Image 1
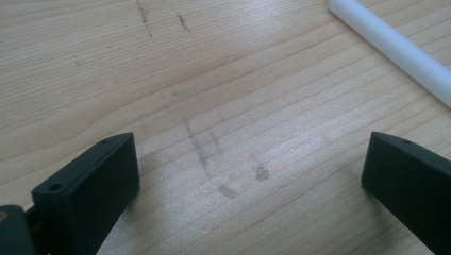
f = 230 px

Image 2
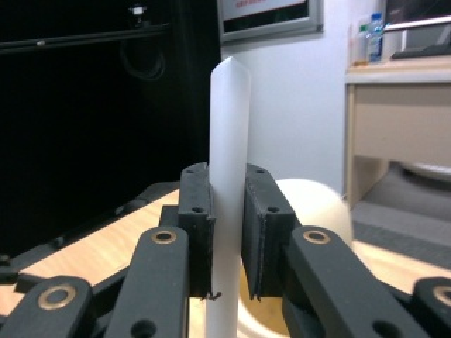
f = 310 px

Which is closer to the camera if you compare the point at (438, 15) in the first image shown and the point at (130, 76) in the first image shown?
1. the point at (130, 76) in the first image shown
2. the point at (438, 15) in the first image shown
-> 1.
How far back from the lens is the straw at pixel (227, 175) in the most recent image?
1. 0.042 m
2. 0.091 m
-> 2.
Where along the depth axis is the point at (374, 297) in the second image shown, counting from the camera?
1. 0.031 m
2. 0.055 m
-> 2.
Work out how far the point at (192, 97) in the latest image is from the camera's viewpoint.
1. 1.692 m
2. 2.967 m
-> 1.
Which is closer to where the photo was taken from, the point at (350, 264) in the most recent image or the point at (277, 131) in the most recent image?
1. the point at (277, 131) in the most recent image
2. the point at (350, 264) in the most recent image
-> 2.
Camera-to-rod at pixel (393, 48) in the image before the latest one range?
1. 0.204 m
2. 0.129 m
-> 2.
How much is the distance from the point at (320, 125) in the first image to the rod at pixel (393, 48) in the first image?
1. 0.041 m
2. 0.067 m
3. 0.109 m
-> 2.
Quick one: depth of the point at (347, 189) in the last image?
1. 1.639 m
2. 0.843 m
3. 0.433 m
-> 1.
